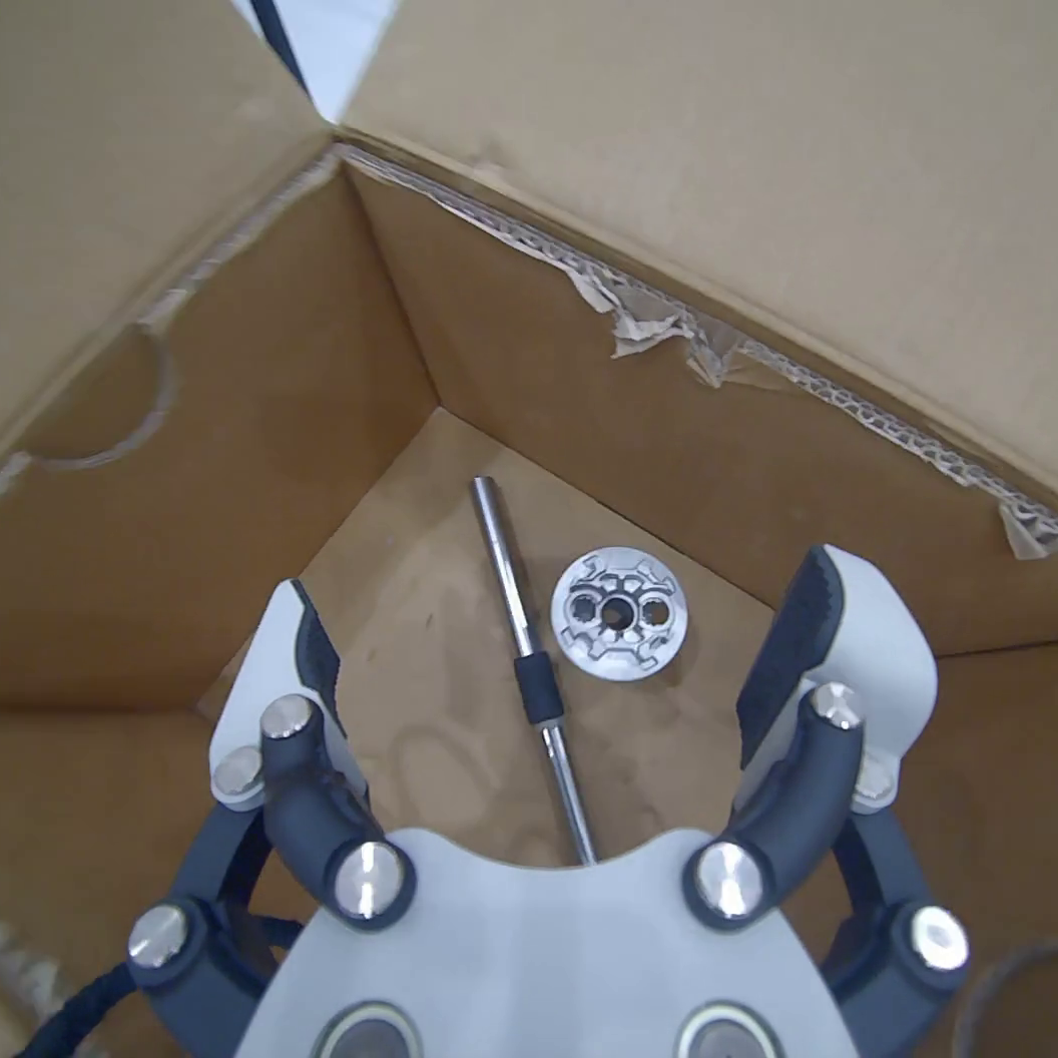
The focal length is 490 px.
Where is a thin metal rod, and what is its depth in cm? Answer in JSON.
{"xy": [486, 497], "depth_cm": 26.6}
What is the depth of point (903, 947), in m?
0.061
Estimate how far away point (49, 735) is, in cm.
17.2
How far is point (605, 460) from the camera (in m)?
0.227
